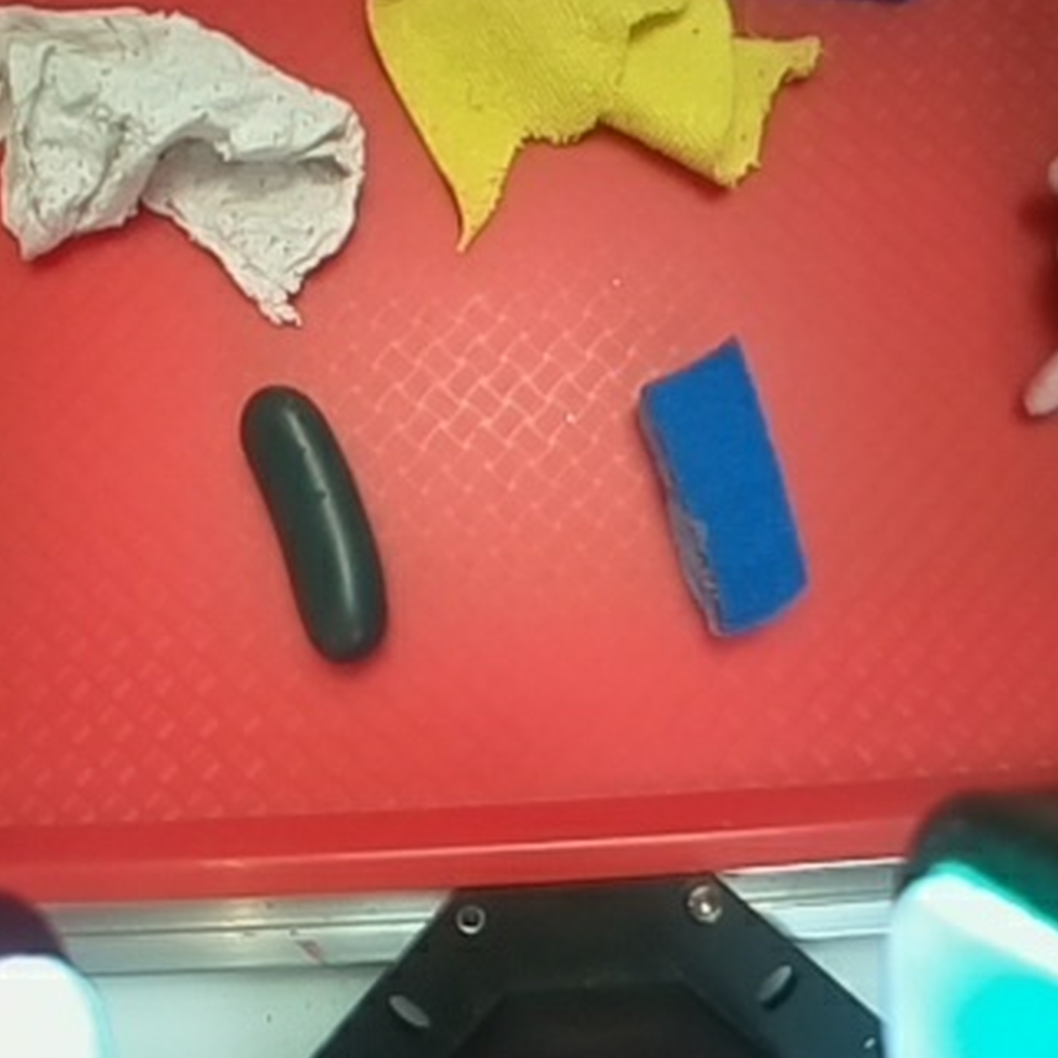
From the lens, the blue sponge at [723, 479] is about 0.28 metres away.
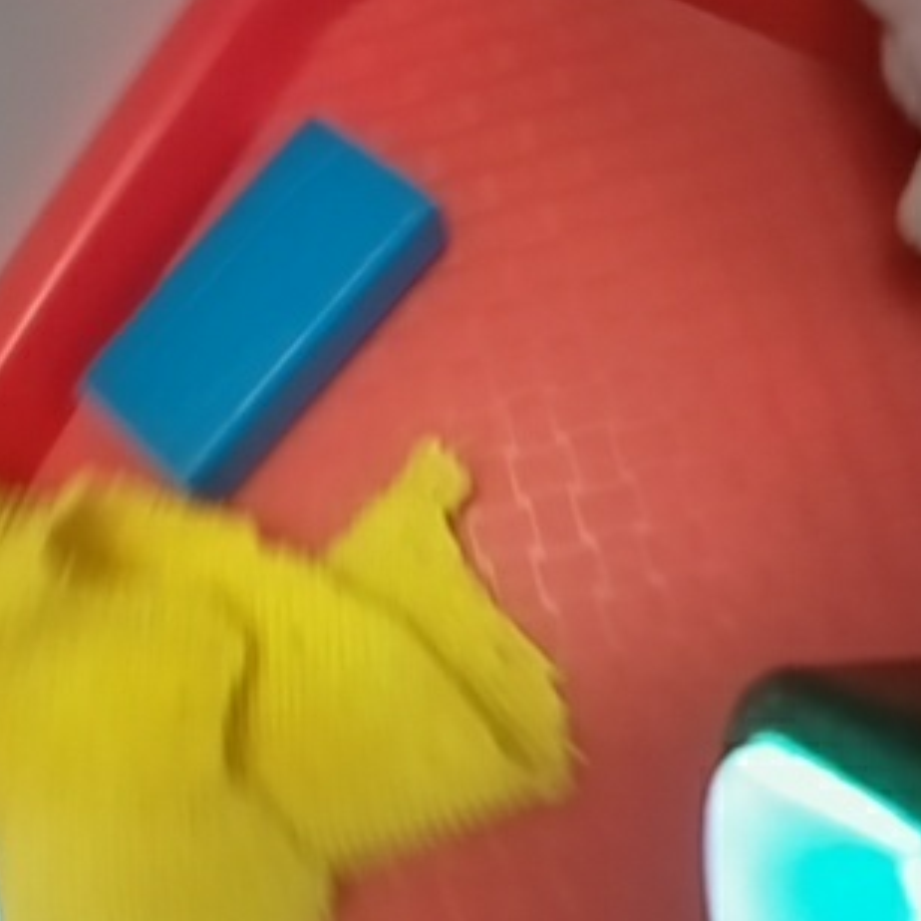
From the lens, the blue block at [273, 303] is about 0.16 metres away.
